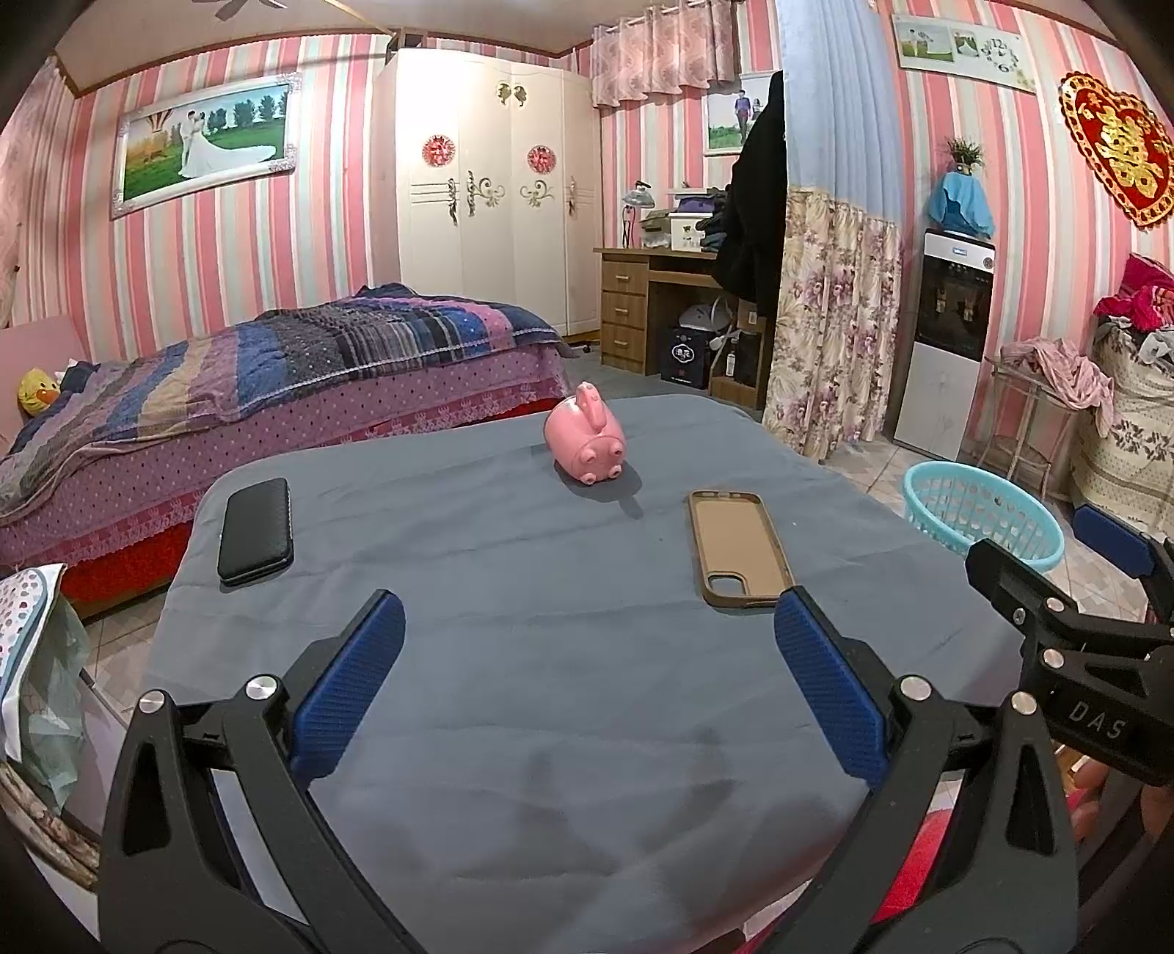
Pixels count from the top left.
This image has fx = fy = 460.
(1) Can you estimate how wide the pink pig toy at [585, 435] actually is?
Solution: I'd estimate 74 millimeters.
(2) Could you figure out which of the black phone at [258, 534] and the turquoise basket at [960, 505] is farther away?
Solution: The farther one is the turquoise basket.
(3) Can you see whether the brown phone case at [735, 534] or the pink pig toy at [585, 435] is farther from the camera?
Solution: It would be the pink pig toy.
